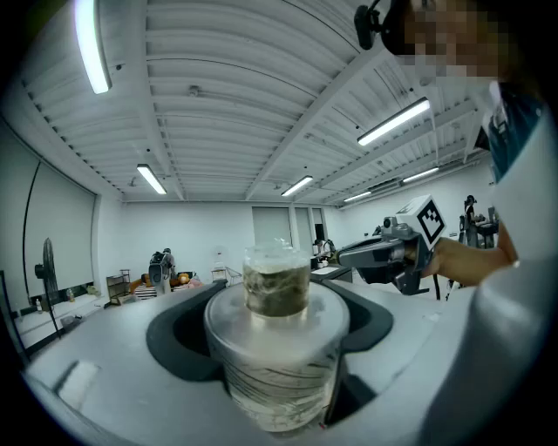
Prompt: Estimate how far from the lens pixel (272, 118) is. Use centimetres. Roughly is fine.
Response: Close to 155 cm.

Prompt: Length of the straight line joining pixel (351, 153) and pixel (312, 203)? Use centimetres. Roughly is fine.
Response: About 325 cm.

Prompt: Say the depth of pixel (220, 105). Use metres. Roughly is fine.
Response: It's about 1.20 m away.

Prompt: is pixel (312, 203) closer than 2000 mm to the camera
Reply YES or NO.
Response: NO

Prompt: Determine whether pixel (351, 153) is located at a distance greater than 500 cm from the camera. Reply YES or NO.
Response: NO

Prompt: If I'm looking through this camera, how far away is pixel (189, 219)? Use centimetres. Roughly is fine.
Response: Roughly 352 cm from the viewpoint.

